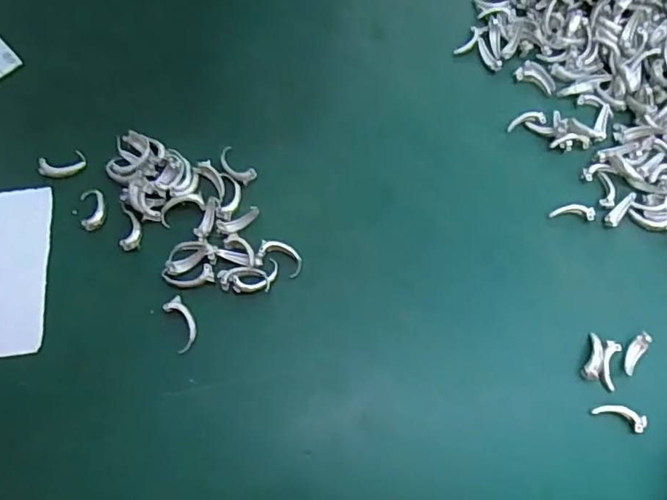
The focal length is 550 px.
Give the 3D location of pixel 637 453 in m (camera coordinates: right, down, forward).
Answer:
(0.120, 0.081, 0.217)

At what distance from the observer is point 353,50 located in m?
0.290

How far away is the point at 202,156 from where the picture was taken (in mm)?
262

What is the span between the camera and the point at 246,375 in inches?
9.13

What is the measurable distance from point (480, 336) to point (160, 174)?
0.531 feet

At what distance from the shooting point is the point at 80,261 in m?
0.246

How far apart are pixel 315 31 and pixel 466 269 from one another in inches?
5.90

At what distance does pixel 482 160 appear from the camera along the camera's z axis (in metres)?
0.269

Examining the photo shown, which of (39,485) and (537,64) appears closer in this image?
(39,485)

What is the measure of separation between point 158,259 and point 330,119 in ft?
0.351

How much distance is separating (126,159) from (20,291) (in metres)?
0.074

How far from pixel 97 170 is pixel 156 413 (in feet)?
0.378

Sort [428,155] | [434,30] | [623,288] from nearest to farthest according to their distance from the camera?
[623,288]
[428,155]
[434,30]

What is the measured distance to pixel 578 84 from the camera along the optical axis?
0.920 feet

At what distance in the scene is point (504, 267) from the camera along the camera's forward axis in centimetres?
24.4

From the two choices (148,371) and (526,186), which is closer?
(148,371)

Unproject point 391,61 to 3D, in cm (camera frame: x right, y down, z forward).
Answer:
(3.1, -9.9, 28.9)

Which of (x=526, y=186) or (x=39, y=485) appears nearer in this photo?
(x=39, y=485)

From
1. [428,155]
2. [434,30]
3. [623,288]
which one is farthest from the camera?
[434,30]

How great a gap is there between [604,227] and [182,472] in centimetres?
21.4

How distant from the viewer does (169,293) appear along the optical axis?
23.8cm

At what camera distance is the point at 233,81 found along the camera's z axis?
280mm

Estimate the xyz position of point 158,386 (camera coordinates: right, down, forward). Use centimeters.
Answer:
(-7.2, 5.6, 22.9)
